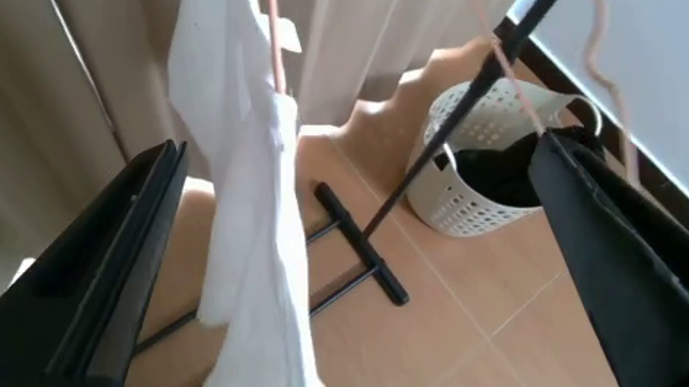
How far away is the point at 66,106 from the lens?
0.706 meters

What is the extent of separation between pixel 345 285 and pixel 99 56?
0.858 m

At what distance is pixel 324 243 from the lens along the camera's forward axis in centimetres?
135.0

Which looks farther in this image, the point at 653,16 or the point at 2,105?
the point at 653,16

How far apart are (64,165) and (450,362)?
103.1 cm

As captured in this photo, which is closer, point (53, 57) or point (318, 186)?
point (53, 57)

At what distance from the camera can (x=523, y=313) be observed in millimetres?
1385

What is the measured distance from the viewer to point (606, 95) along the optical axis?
5.287 feet

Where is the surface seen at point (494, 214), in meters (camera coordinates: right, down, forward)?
(0.364, 0.050, 1.187)

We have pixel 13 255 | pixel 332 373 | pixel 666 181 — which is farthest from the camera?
pixel 666 181

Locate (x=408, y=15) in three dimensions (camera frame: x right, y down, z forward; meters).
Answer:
(0.162, -0.461, 1.215)

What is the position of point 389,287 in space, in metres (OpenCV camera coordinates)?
(0.119, 0.253, 1.310)

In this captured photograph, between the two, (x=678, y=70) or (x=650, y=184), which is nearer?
(x=678, y=70)

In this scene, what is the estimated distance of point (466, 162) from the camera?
58.55 inches

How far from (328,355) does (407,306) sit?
0.837 ft

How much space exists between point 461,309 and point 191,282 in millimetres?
735

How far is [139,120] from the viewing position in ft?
2.808

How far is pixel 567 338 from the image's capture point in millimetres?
1381

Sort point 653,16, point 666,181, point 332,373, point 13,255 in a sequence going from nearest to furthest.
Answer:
point 13,255 < point 332,373 < point 653,16 < point 666,181

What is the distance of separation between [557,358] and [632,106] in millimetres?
844

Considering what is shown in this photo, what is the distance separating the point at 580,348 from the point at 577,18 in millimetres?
1027

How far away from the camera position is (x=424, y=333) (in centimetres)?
130.0

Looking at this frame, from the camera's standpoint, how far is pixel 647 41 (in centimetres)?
142.8
